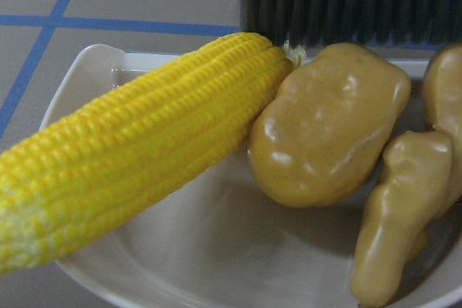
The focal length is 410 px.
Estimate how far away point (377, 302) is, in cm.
16.9
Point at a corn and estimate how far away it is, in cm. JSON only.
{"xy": [84, 175], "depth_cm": 14.0}
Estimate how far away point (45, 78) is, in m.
0.271
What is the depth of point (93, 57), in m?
0.237
